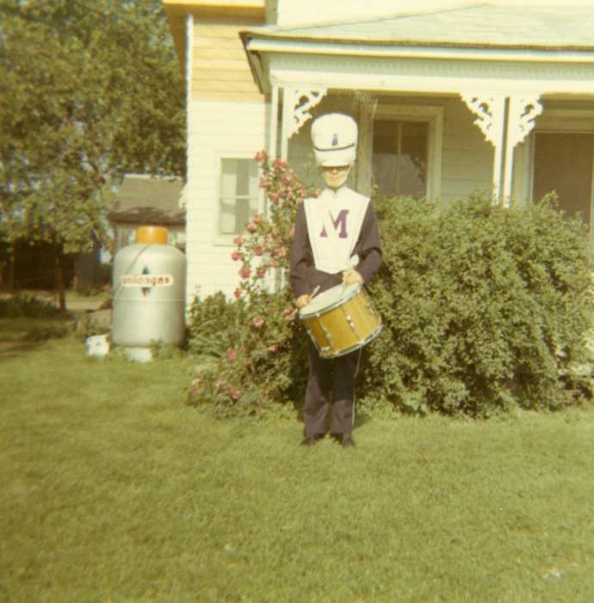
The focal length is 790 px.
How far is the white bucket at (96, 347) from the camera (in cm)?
938.3
